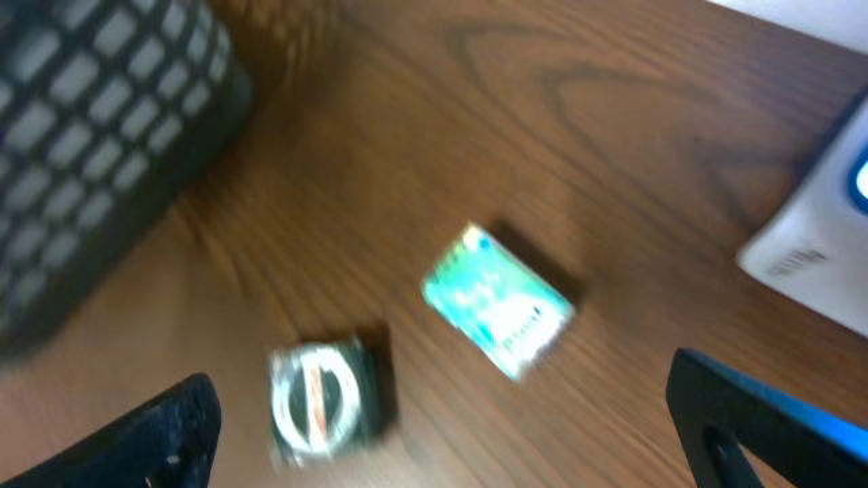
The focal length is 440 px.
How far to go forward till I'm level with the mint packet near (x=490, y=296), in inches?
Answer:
Roughly 5.2in.
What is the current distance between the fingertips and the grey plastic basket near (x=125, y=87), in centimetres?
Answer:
Roughly 28.7cm.
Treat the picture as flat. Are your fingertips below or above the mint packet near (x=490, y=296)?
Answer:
Below.
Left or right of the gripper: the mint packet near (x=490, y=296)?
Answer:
Right.
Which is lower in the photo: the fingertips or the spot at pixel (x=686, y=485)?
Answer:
The spot at pixel (x=686, y=485).
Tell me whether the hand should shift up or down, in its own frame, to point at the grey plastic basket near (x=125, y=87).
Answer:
Up.
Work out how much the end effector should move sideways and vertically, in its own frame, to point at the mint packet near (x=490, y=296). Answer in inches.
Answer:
1.2in to the right and 2.1in down.
